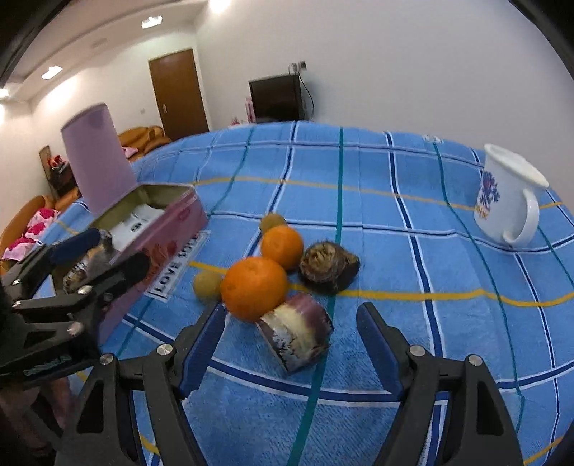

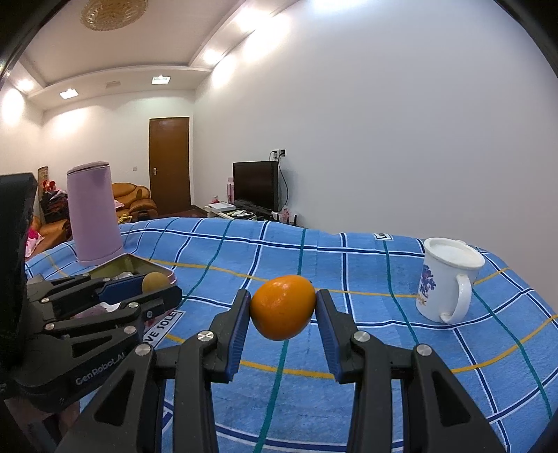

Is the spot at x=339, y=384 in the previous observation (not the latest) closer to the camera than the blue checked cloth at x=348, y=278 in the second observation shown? yes
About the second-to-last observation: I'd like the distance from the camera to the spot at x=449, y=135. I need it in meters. 0.805 m
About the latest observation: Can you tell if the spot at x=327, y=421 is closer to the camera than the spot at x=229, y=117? yes
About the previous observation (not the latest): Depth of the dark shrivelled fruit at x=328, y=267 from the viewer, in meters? 0.153 m
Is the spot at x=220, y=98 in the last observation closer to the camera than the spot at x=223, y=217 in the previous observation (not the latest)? no
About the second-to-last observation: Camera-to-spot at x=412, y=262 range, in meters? 0.170 m
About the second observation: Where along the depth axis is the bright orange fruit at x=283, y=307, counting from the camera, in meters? 0.105 m
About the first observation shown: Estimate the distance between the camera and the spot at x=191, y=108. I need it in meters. 3.280 m
